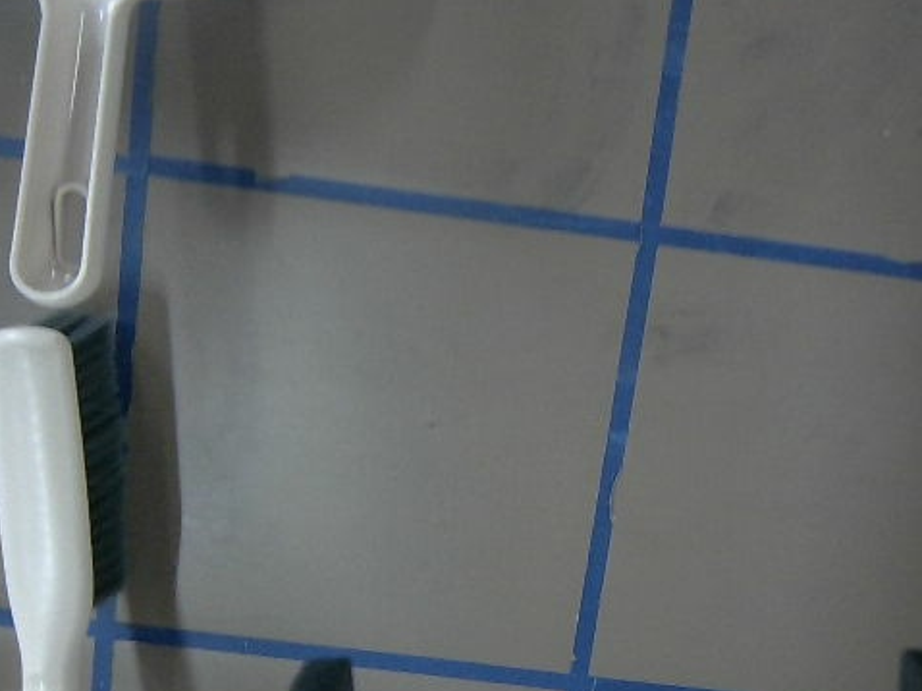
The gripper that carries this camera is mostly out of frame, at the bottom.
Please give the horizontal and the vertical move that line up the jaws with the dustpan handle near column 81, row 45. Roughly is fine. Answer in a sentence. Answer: In the wrist camera view, aligning the jaws with the dustpan handle near column 81, row 45 takes a move of 21 centimetres left and 16 centimetres up.
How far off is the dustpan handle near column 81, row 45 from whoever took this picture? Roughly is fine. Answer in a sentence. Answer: Seen from the camera, the dustpan handle near column 81, row 45 lies at a depth of 37 centimetres.
